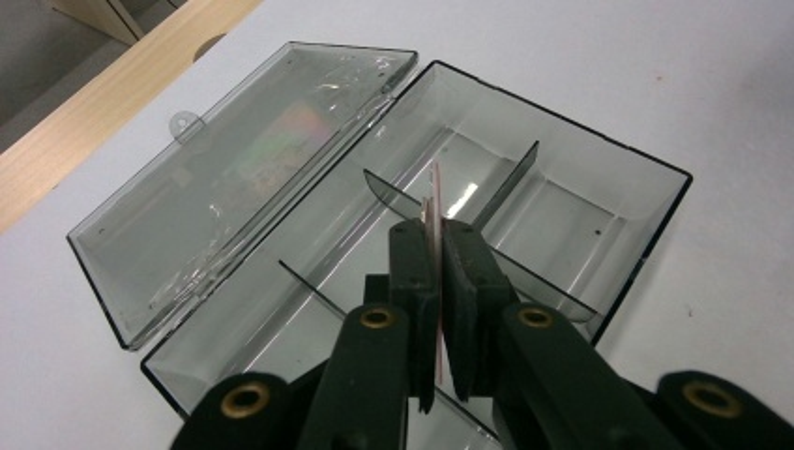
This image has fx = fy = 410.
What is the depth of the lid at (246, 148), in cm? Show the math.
Physical size: about 18.8 cm
Opposite edges: (100, 301), (344, 47)
Size in the image = sqrt((344 - 100)^2 + (301 - 47)^2) = 352 px
Depth = focal length * physical size / size in the image = 410 * 18.8 / 352 = 21.9 cm
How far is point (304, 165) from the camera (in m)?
0.182
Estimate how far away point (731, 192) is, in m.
0.197
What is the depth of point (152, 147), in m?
0.260
